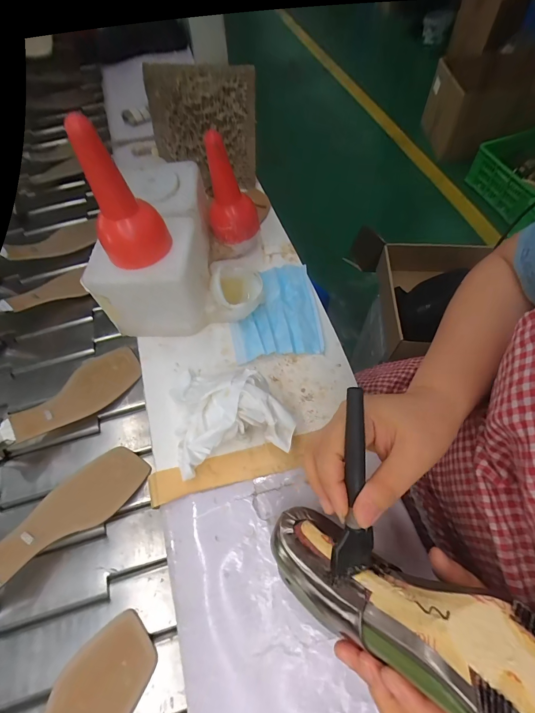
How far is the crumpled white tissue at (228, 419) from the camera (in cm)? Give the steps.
Edges: (178, 429), (295, 428)
Real size parallel to the image plane ≈ 13.1 cm
Size in the image = √((295 - 178)² + (429 - 428)²) = 117 px
Focal length ≈ 330 px
Distance from the camera = focal length × real size / size in the image = 330 × 13.1 / 117 = 36.9 cm
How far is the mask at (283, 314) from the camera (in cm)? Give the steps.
Edges: (282, 266), (281, 354)
Real size parallel to the image plane ≈ 12.2 cm
Size in the image = √((282 - 281)² + (354 - 266)²) = 88 px
Distance from the camera = focal length × real size / size in the image = 330 × 12.2 / 88 = 45.7 cm
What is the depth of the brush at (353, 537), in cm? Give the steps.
Edges: (362, 388), (343, 577)
Real size parallel to the image plane ≈ 13.5 cm
Size in the image = √((362 - 343)² + (577 - 388)²) = 190 px
Distance from the camera = focal length × real size / size in the image = 330 × 13.5 / 190 = 23.4 cm
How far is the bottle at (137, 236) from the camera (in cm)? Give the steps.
Edges: (93, 124), (115, 327)
Real size parallel to the image plane ≈ 25.1 cm
Size in the image = √((115 - 93)² + (327 - 124)²) = 204 px
Distance from the camera = focal length × real size / size in the image = 330 × 25.1 / 204 = 40.6 cm
